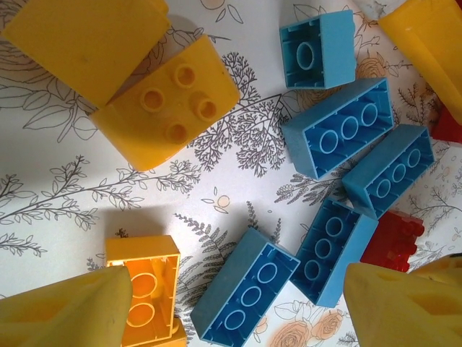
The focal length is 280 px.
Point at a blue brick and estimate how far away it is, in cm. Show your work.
Pixel: (238, 298)
Edge pixels: (216, 276), (266, 310)
Size in the image = sqrt((266 - 216)**2 + (310 - 276)**2) = 60 px
Actual size ~ 3.6 cm
Depth = focal length * actual size / size in the image = 280 * 3.6 / 60 = 16.8 cm
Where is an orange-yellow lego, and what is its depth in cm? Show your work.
Pixel: (169, 108)
Edge pixels: (115, 147), (225, 68)
Size in the image = sqrt((225 - 115)**2 + (147 - 68)**2) = 135 px
Actual size ~ 6.0 cm
Depth = focal length * actual size / size in the image = 280 * 6.0 / 135 = 12.4 cm
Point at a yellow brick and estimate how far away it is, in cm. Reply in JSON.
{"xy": [90, 43], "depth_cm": 8.7}
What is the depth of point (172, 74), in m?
0.11
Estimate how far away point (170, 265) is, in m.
0.13
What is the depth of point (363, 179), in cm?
17.8
